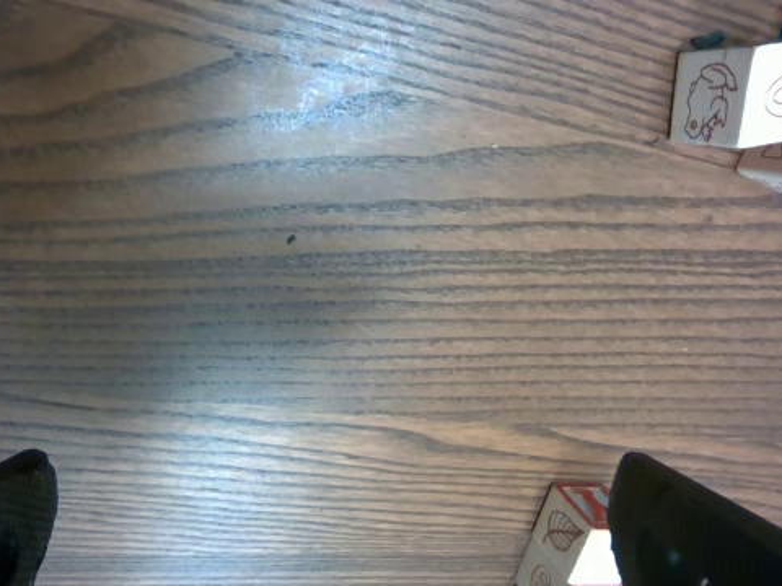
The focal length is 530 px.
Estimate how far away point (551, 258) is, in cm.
20.2
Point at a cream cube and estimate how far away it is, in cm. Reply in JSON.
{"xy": [751, 90], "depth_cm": 16.0}
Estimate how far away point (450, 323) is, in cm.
20.3
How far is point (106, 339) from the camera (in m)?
0.178
